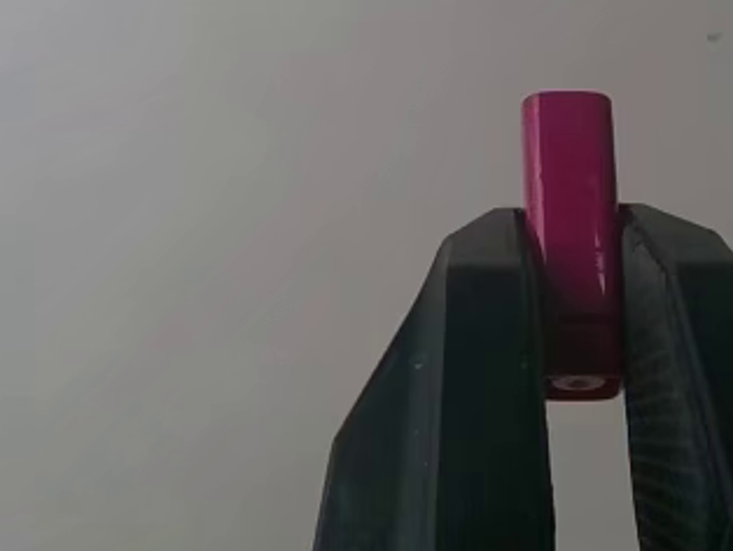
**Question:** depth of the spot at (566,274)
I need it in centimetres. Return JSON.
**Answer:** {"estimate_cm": 8.9}

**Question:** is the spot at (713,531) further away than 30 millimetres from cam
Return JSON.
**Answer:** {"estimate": true}

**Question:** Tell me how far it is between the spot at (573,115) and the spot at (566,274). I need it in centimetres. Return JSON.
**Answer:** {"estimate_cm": 1.9}

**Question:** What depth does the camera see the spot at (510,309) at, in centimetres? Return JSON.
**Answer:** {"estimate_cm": 7.4}

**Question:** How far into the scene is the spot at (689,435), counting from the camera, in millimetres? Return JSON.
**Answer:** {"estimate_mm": 65}

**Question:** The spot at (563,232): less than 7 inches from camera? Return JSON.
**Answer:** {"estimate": true}

